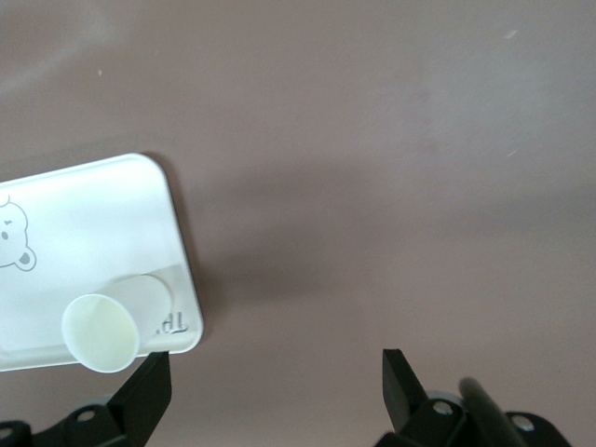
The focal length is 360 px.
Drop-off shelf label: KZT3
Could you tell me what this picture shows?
A white cup lies on its side on a white tray with a cartoon bear drawing, on a plain brownish surface, with black gripper fingers at the bottom edge.
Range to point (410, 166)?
33.2 centimetres
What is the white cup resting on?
A white tray
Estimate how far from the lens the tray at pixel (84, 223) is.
39.5 centimetres
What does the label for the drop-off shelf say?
The drop-off shelf label says KZT3.
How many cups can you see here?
One
